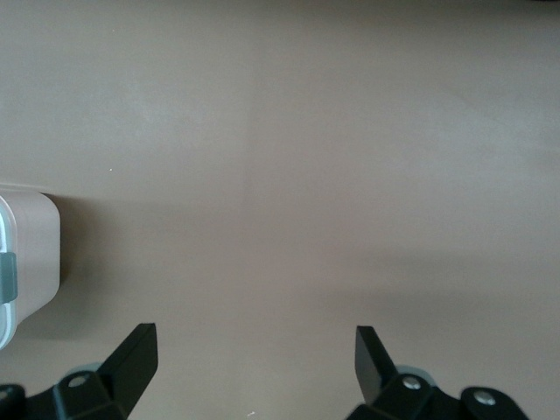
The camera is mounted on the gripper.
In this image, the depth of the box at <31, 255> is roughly 48 cm.
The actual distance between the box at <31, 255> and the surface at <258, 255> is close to 33 cm.
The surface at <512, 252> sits 58 cm from the camera.
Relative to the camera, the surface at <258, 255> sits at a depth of 58 cm.
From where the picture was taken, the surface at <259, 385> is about 61 cm away.
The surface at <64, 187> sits 56 cm from the camera.
